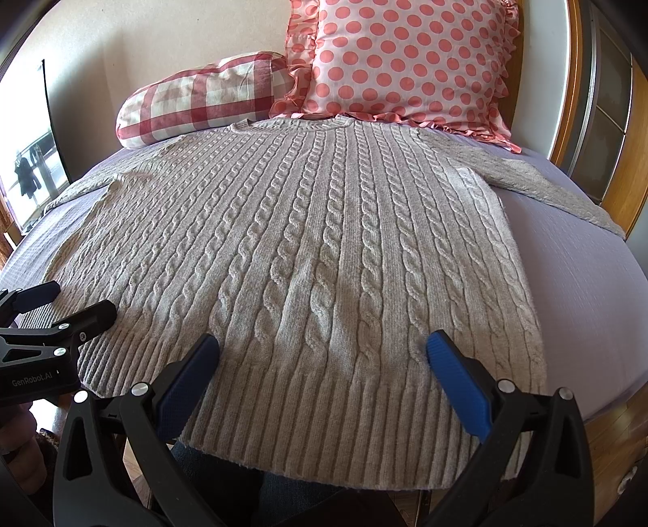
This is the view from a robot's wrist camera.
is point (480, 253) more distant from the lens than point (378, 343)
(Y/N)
Y
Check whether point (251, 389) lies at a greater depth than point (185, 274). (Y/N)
N
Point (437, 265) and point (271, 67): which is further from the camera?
point (271, 67)
